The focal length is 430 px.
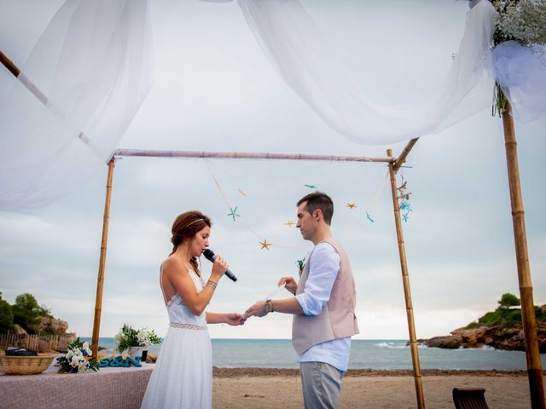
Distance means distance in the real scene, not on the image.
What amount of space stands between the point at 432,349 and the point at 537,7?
1705 inches

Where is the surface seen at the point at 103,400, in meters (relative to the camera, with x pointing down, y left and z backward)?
(1.24, 1.07, -2.69)

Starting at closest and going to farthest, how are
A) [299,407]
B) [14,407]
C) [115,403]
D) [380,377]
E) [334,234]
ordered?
[14,407] → [115,403] → [334,234] → [299,407] → [380,377]

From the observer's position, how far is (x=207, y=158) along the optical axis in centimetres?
525

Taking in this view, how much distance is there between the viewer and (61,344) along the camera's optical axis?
2645cm

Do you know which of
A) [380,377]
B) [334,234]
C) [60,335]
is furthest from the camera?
[60,335]

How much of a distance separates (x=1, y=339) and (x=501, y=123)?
28260 millimetres

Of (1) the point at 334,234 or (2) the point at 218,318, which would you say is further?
(1) the point at 334,234

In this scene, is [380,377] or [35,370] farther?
[380,377]

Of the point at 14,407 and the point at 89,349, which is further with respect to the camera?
the point at 89,349

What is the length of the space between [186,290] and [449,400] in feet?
22.7

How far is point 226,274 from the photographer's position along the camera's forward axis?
9.55 ft

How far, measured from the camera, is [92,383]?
8.64 ft

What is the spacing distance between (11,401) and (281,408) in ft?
17.6

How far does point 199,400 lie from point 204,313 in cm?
53

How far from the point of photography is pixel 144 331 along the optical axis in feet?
13.1

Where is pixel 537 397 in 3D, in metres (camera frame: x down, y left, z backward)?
(1.33, -1.82, -2.92)

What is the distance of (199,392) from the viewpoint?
2580 mm

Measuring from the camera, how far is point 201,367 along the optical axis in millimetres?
2633

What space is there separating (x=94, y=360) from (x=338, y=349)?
1.65 metres

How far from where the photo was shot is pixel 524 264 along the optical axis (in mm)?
3039

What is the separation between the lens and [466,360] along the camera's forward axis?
94.2ft

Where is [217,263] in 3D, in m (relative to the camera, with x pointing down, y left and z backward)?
(0.37, 0.35, -2.69)
